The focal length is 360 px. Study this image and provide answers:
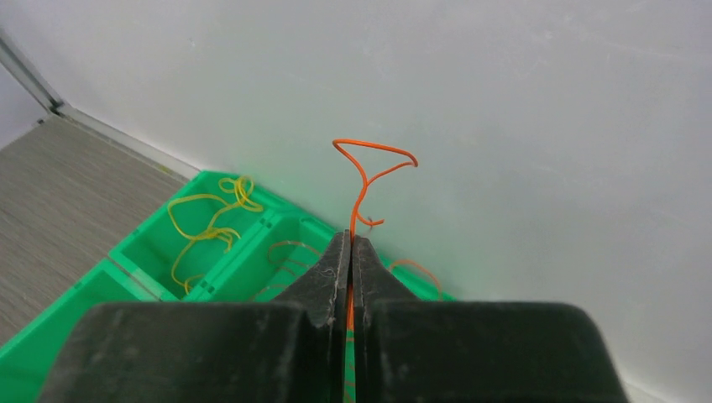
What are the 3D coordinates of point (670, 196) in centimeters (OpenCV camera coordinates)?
(18.2, -0.4, 20.9)

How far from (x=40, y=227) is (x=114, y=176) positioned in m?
0.114

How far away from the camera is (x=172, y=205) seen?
421 mm

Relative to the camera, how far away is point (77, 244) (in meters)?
0.488

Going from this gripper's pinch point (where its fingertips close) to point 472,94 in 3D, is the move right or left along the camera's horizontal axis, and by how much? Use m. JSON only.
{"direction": "right", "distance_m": 0.075}

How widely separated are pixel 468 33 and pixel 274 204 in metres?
0.328

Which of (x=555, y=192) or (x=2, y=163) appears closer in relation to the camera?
(x=555, y=192)

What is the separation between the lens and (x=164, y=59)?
386 millimetres

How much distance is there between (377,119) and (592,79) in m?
0.147

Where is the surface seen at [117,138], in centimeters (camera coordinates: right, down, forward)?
(-40.5, -10.8, 60.7)

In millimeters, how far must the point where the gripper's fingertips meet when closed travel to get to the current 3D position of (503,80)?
139

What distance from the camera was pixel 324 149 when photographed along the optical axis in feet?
1.166

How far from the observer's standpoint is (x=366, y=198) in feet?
1.242

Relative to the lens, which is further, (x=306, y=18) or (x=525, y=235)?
(x=525, y=235)

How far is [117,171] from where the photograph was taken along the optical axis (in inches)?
22.15

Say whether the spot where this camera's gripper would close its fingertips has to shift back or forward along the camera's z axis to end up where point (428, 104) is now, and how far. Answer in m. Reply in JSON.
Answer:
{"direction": "forward", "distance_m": 0.102}

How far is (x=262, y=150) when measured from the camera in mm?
421

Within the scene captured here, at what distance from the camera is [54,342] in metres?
0.367

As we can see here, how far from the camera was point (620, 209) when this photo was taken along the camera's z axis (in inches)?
9.17

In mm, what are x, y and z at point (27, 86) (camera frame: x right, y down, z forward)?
(-588, -206, 639)

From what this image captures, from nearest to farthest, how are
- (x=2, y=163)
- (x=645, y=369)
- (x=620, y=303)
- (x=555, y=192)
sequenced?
(x=555, y=192) → (x=620, y=303) → (x=645, y=369) → (x=2, y=163)

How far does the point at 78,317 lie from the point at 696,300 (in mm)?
551

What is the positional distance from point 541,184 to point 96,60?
1.810ft

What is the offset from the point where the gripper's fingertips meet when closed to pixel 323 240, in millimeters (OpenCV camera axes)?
(-39, 29, 293)

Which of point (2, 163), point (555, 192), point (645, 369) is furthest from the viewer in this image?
point (2, 163)

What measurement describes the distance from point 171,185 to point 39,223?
18.4cm

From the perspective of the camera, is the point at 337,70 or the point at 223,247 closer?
the point at 337,70
